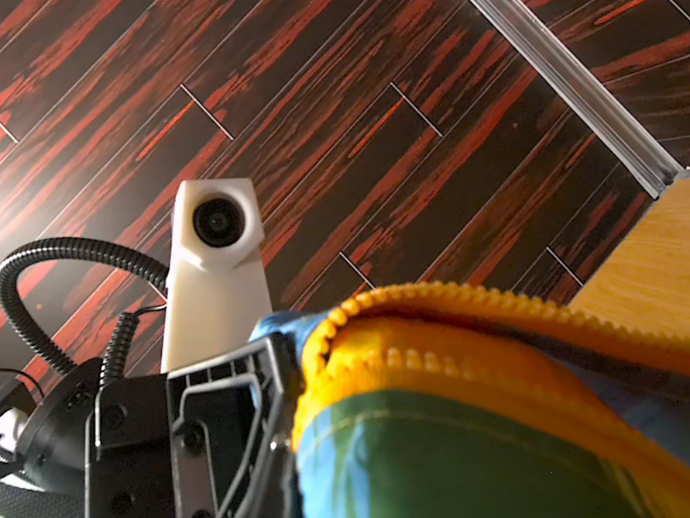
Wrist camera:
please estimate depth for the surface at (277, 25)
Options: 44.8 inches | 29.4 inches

29.4 inches

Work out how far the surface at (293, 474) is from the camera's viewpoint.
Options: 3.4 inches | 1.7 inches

3.4 inches

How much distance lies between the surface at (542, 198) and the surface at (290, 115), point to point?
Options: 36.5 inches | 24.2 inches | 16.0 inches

16.0 inches

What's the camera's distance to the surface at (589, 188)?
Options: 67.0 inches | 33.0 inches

33.0 inches

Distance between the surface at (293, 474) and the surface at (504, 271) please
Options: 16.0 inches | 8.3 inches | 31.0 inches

31.0 inches

